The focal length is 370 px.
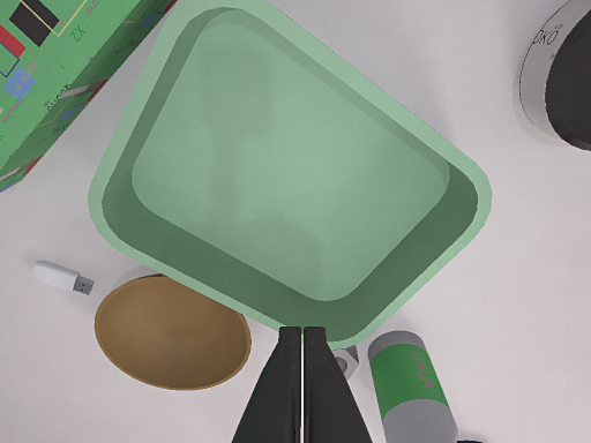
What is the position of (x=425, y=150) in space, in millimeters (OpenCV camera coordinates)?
(84, -46, 242)

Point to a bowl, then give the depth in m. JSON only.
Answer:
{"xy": [171, 335], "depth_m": 0.318}

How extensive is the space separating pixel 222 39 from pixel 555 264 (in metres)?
0.29

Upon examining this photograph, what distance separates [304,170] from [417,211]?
0.09 meters

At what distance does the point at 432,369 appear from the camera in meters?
0.29

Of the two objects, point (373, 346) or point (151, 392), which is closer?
point (373, 346)

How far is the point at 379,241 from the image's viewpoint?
275mm

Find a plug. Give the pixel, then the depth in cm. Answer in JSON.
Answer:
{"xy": [61, 277], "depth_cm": 28.5}

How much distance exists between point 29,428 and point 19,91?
376 millimetres

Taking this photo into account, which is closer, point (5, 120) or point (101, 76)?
point (5, 120)

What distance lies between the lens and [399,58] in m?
0.22

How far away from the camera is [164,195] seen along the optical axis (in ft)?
0.84

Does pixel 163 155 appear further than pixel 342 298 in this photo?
No

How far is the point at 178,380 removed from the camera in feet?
1.02

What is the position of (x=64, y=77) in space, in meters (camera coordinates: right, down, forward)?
(-0.109, -0.068, 0.175)

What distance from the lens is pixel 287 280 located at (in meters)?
0.29

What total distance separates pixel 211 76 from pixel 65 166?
0.394 feet

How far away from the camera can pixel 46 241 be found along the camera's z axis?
0.28m

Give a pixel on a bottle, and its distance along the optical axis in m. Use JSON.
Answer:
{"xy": [409, 391], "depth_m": 0.269}

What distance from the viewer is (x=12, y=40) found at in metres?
0.17

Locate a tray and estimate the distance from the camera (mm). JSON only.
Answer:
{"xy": [281, 177], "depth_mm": 251}
